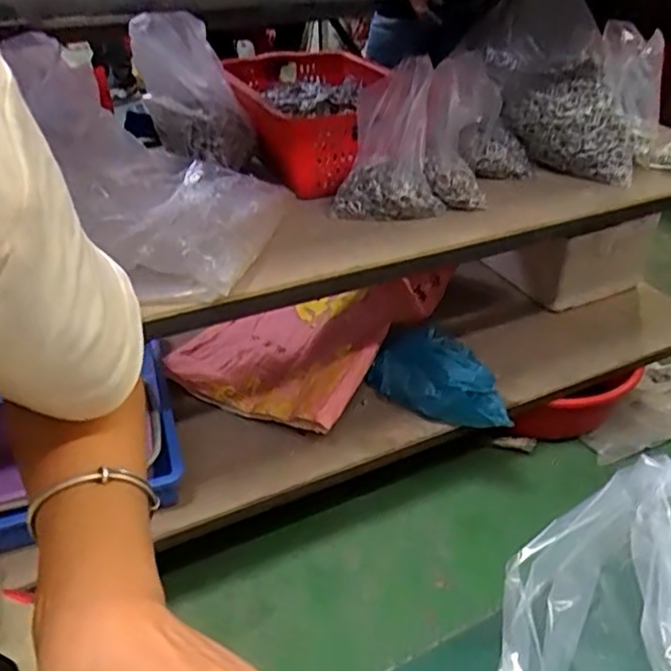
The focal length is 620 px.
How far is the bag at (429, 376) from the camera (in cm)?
114.6
